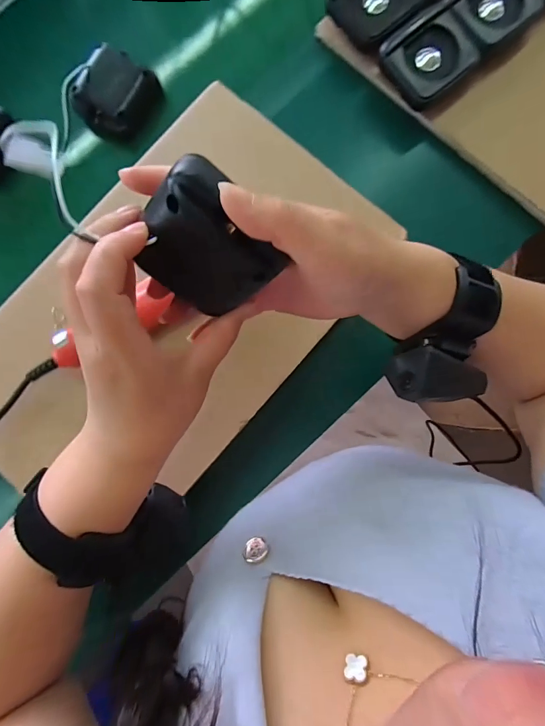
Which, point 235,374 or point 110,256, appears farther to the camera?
point 235,374

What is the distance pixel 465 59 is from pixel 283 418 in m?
0.356

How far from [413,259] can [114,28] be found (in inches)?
35.69

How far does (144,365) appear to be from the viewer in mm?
183

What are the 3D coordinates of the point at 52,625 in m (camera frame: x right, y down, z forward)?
(-0.135, 0.162, 0.228)

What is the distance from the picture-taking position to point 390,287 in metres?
0.201

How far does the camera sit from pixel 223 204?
15.4cm

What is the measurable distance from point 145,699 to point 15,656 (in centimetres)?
8.4

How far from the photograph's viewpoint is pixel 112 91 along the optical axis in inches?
13.97

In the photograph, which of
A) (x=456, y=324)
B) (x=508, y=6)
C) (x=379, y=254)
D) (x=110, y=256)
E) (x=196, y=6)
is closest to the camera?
(x=110, y=256)

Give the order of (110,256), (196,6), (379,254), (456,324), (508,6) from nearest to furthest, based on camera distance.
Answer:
(110,256), (379,254), (456,324), (508,6), (196,6)

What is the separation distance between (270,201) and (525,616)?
0.213m

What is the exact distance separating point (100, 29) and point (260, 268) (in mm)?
890

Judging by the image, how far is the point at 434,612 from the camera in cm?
18.0

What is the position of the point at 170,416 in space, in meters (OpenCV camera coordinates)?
(-0.058, 0.031, 0.210)

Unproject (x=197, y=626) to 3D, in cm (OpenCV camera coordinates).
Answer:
(-4.7, 16.4, 23.1)

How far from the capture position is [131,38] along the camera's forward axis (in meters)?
0.766

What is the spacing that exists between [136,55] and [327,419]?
0.896 meters

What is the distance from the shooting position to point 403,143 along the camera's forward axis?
1.227 feet

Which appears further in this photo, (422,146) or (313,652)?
(422,146)

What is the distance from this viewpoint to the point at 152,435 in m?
0.211

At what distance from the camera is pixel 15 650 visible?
0.213 metres

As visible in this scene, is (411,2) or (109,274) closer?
(109,274)
